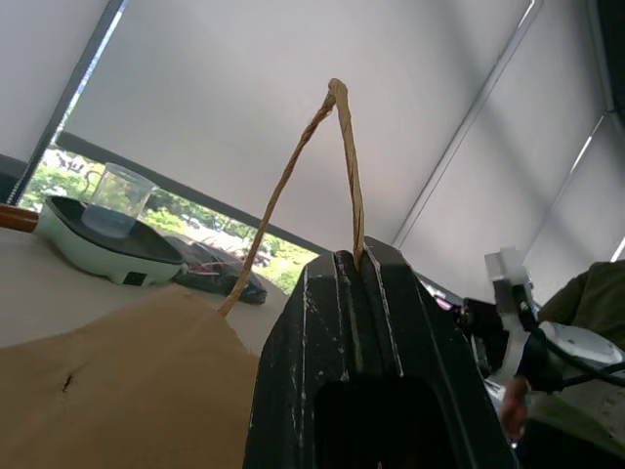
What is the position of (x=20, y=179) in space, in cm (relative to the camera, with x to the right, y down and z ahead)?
(-52.3, -10.0, 67.8)

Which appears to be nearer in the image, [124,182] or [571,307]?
[124,182]

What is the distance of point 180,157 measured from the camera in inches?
35.07

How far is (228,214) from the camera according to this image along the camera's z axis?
105.1 centimetres

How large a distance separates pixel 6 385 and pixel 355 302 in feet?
0.924

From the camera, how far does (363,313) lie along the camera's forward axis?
67 millimetres

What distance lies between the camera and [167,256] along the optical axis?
1.973ft

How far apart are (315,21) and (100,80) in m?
0.554

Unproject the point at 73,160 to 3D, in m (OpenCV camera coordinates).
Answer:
(-0.472, -0.147, 0.747)

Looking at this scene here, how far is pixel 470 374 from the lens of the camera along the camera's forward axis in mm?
59

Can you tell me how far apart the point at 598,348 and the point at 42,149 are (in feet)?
2.820

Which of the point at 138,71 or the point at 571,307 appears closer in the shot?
the point at 138,71

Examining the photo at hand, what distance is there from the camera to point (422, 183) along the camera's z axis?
1.645m

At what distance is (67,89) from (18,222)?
32.5 cm

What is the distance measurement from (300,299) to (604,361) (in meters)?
0.380

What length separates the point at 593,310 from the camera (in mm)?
910

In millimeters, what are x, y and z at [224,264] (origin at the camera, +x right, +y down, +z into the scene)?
(-162, 51, 691)

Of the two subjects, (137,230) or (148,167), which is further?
(148,167)

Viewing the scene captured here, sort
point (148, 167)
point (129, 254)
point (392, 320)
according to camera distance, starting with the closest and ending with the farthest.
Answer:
point (392, 320) → point (129, 254) → point (148, 167)

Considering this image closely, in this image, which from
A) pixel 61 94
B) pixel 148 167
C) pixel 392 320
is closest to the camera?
pixel 392 320

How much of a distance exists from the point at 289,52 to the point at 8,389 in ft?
3.053

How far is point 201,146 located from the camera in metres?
0.915

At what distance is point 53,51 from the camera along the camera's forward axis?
25.00 inches
